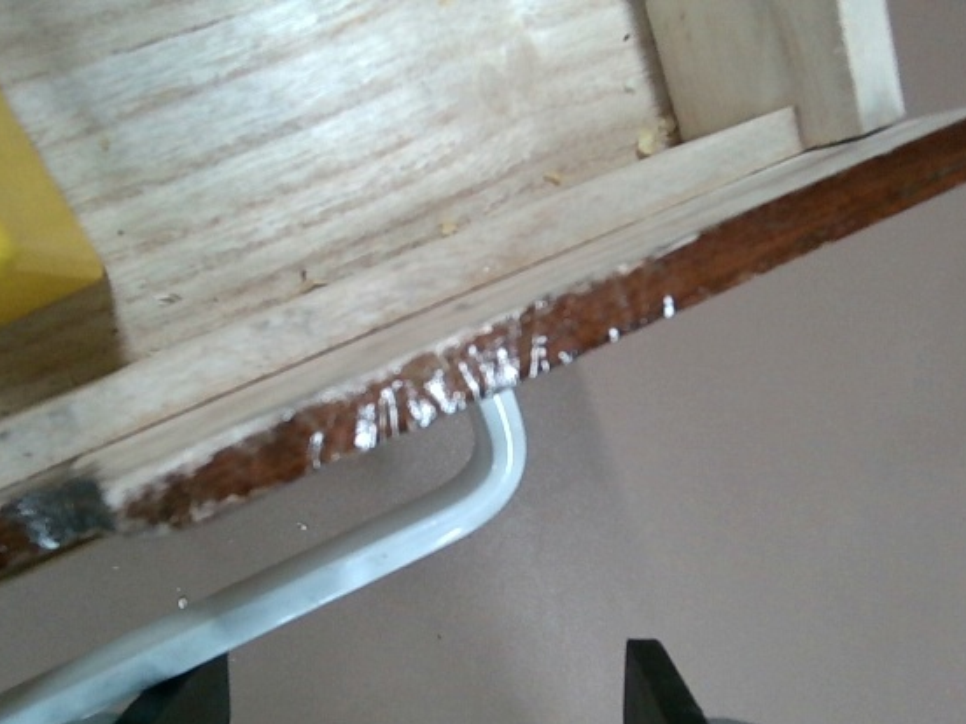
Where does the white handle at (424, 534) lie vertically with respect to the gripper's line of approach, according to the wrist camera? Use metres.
up by 0.043
